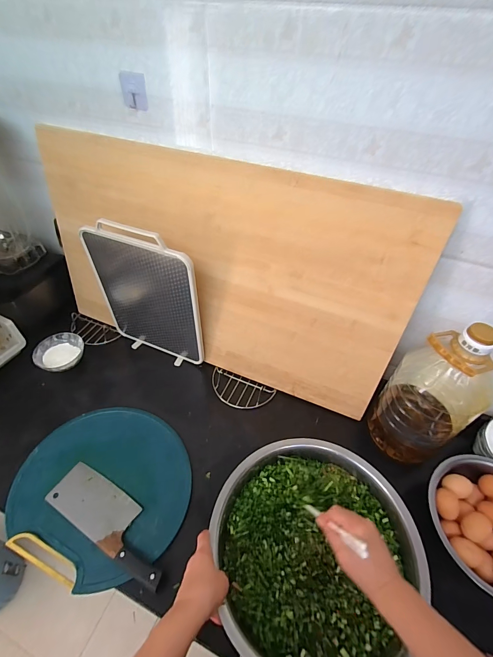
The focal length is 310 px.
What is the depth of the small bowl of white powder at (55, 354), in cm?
85.1
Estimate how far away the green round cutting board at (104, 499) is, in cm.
64.9
